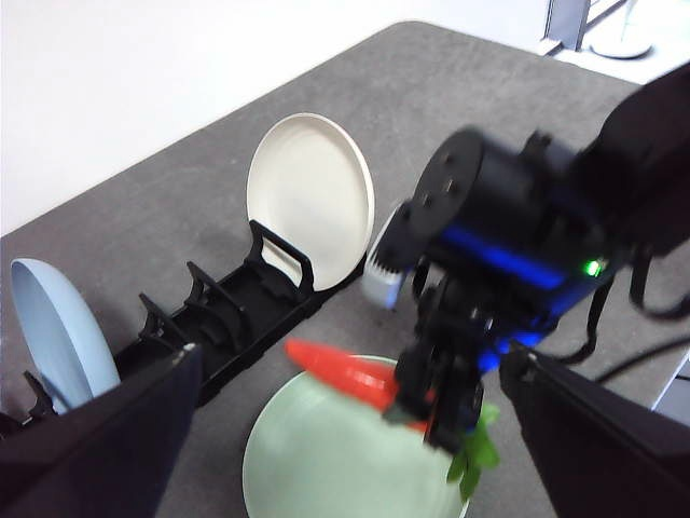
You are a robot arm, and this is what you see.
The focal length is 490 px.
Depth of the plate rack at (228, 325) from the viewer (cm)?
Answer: The depth is 53.6cm.
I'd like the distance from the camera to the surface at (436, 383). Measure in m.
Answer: 0.292m.
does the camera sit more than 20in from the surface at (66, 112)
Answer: Yes.
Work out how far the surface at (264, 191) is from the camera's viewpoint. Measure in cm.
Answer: The surface at (264, 191) sits about 60.3cm away.
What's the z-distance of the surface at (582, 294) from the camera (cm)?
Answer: Approximately 27.2cm.
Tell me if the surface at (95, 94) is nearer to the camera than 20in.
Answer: No.
